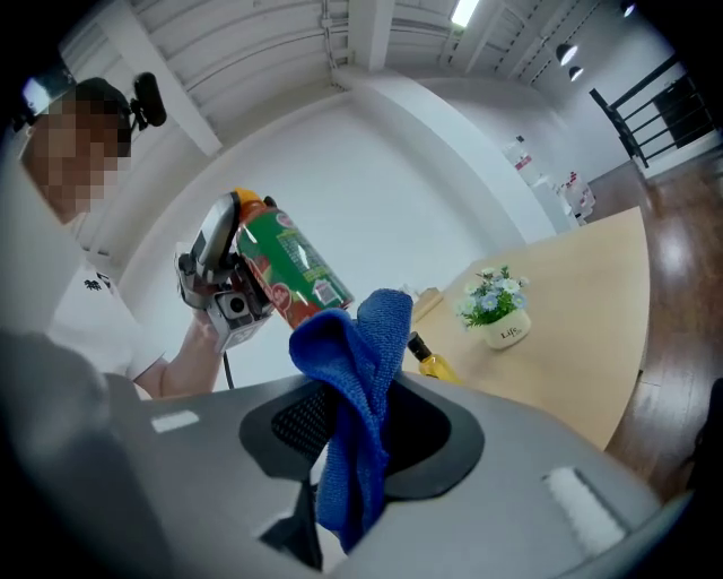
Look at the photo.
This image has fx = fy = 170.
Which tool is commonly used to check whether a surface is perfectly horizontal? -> A spirit level.
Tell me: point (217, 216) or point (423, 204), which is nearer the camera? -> point (217, 216)
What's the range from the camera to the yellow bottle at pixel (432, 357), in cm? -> 30.3 cm
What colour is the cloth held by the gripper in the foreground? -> The cloth is blue.
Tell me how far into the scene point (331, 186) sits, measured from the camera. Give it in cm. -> 106.8 cm
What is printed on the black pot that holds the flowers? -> The pot is not black but white or cream, and the word "Life" is printed on it.
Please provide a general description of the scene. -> A wide-angle view shows a gripper in the foreground holding a cloth, with a person at the left using another gripping device to hold a bottle. A light wooden table with a potted arrangement of flowers and another bottle stands nearby. The room has white walls, exposed ceiling beams and a dark wooden floor.
